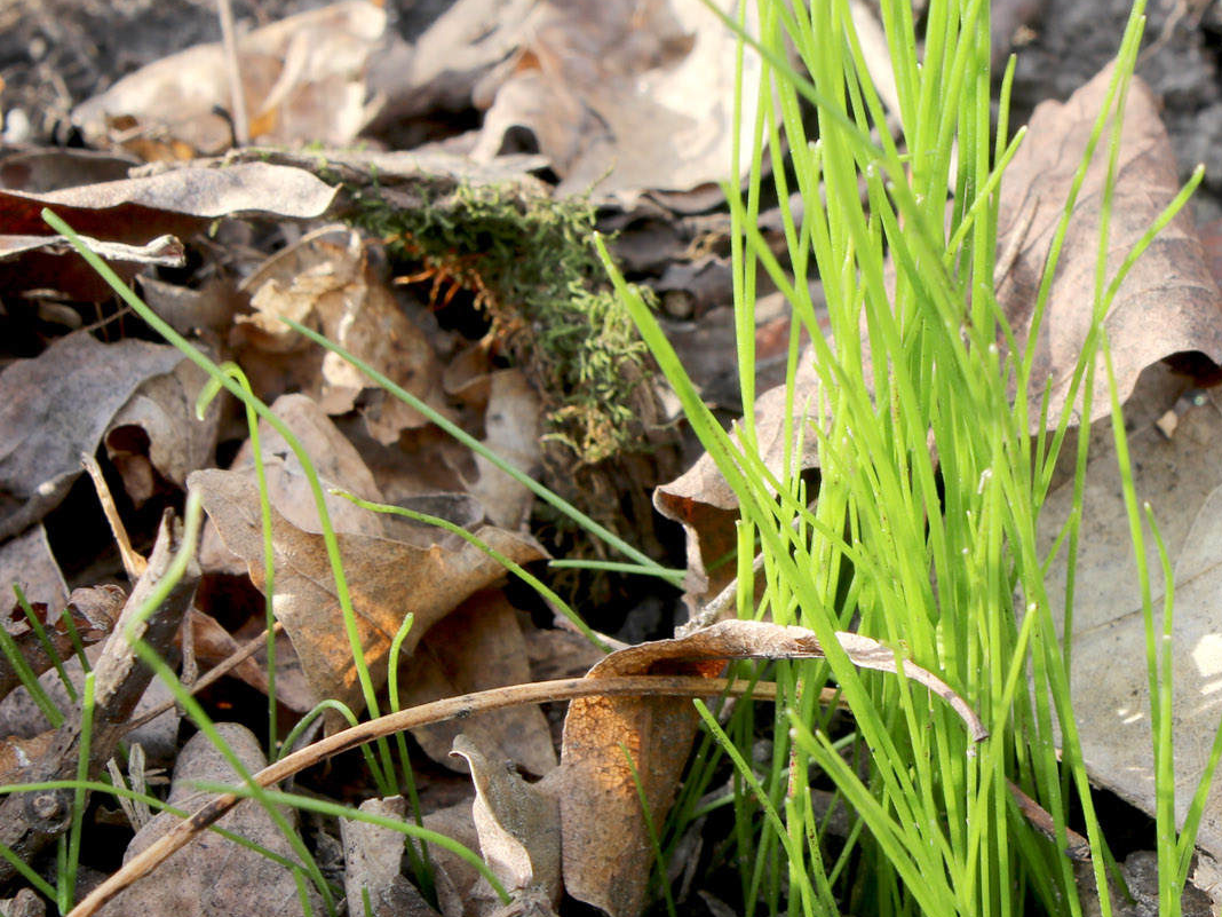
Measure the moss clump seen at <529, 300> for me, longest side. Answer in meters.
0.050 m
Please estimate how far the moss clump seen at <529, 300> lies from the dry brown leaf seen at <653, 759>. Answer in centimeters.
7.1 cm
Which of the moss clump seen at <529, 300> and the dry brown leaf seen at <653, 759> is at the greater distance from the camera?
the moss clump
